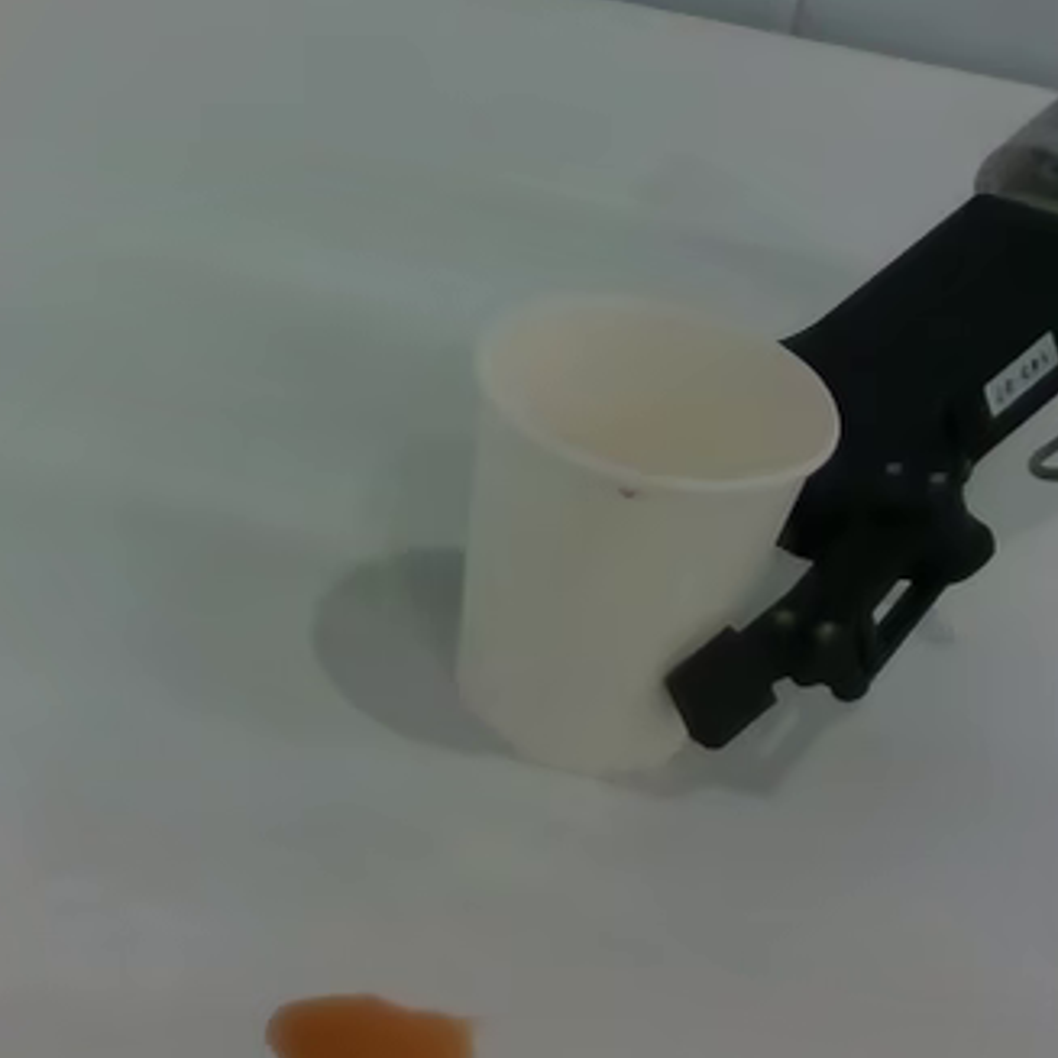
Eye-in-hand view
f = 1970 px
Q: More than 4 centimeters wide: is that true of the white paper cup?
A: Yes
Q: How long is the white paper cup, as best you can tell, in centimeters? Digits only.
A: 9.8
